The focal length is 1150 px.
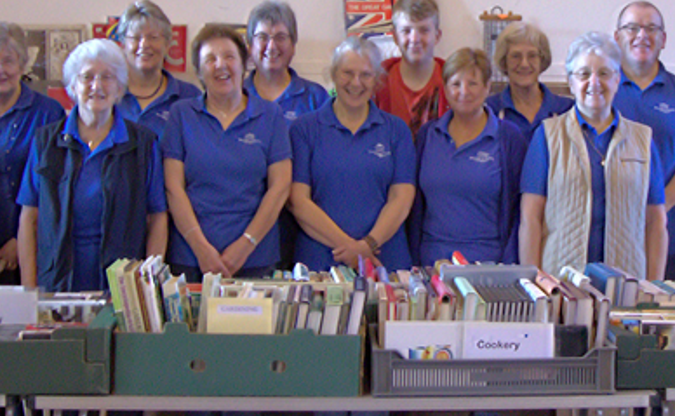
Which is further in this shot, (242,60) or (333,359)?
(242,60)

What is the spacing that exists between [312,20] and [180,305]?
3373 mm

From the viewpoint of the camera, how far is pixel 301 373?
7.81 feet

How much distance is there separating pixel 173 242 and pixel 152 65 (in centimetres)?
73

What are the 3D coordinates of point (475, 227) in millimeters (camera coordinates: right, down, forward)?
(475, 66, 3926)

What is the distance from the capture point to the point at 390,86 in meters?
4.50

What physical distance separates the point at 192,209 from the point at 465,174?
3.03 ft

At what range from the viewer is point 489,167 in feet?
12.8

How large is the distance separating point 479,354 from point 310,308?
37 cm

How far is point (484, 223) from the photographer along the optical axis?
12.9 ft

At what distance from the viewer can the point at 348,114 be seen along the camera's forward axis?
4.02 meters

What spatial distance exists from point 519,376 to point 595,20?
12.1ft

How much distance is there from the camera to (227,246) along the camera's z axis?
3883mm

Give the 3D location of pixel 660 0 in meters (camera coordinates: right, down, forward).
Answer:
(1.61, -1.03, 5.70)

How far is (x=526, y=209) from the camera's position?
3.75m

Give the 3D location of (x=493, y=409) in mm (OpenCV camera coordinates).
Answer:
(359, 465, 2619)

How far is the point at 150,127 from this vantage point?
413 centimetres

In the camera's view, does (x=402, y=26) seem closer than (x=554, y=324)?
No

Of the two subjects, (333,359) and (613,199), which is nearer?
(333,359)

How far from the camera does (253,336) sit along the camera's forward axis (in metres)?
2.38

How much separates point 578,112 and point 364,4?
6.75 feet
